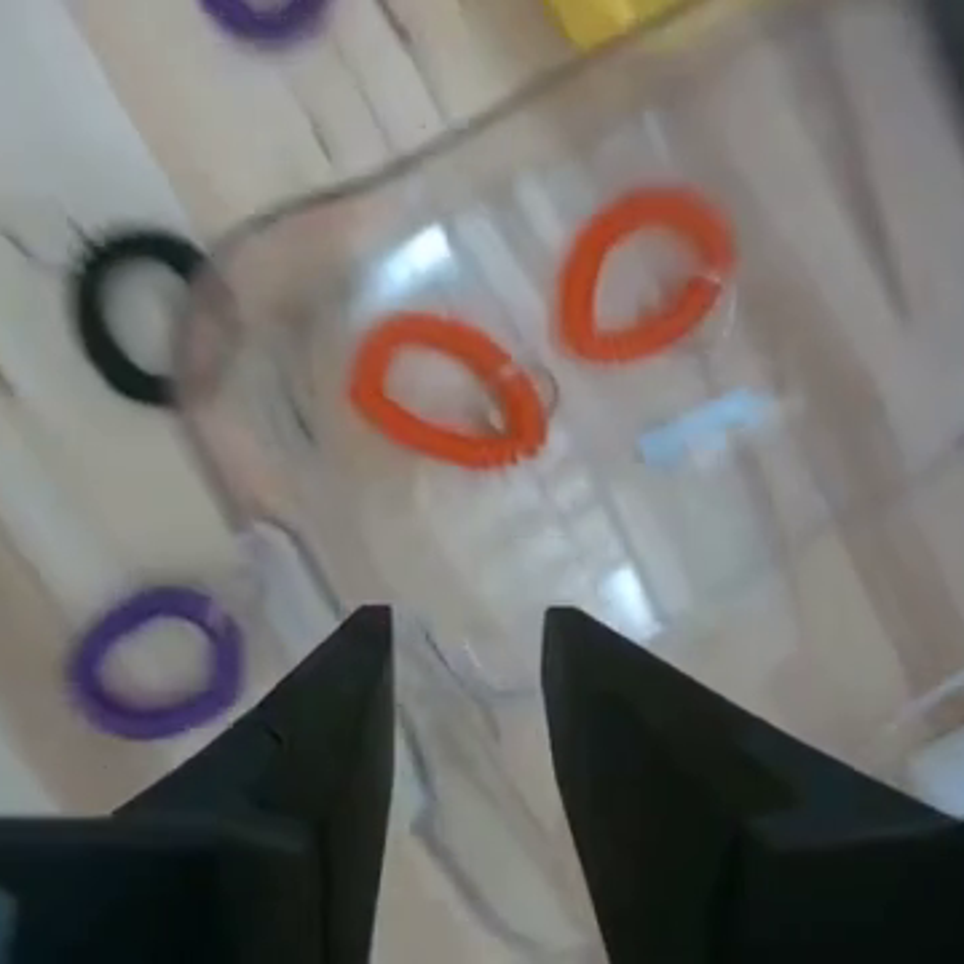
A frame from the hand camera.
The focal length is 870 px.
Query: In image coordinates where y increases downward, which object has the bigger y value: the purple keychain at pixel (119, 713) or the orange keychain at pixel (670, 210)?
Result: The purple keychain
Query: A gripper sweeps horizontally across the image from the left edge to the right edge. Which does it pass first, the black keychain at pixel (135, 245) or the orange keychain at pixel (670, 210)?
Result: The black keychain
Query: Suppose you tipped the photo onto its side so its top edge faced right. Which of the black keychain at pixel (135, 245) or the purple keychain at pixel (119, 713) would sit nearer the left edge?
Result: The purple keychain
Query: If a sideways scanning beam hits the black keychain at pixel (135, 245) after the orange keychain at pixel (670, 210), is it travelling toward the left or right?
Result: Left
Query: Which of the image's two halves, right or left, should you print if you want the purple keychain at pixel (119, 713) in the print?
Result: Left
